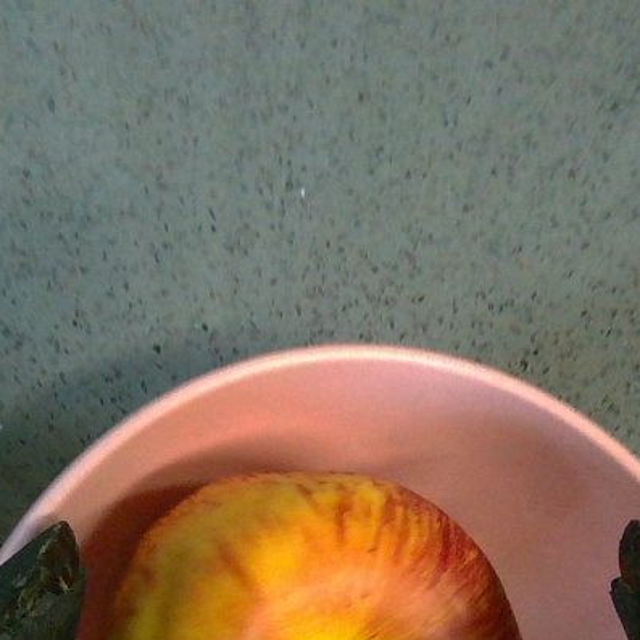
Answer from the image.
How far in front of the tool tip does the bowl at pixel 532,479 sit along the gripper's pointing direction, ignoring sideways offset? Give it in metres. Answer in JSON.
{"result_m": 0.020}
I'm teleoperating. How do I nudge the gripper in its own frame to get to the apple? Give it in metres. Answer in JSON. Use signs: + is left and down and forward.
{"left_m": 0.005, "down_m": 0.003, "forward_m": -0.016}
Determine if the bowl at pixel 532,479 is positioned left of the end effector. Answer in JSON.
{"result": false}
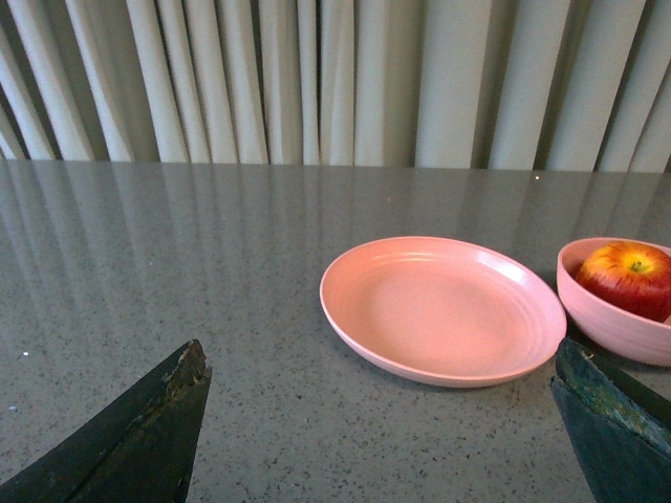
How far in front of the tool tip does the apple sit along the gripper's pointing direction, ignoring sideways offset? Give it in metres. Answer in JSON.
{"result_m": 0.187}
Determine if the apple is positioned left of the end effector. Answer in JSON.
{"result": false}
